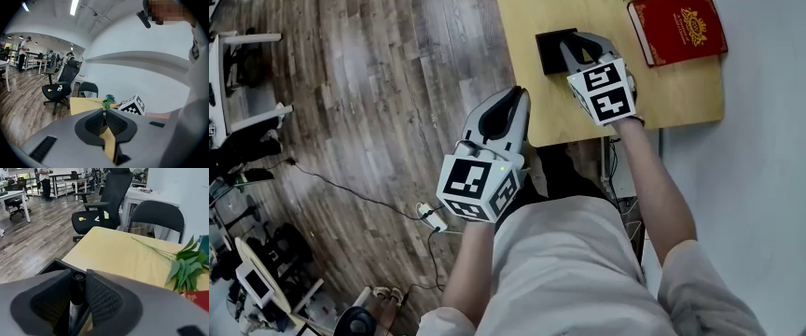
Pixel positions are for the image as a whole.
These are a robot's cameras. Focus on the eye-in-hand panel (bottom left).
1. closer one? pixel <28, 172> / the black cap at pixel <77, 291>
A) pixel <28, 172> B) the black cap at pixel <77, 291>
B
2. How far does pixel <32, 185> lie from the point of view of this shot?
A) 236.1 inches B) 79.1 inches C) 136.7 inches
C
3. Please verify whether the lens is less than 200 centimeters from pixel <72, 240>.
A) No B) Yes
B
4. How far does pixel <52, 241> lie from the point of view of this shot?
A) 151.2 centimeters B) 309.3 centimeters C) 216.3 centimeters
A
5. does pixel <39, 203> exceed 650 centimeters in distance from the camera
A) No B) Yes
A
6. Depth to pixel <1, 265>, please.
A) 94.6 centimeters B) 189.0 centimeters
A
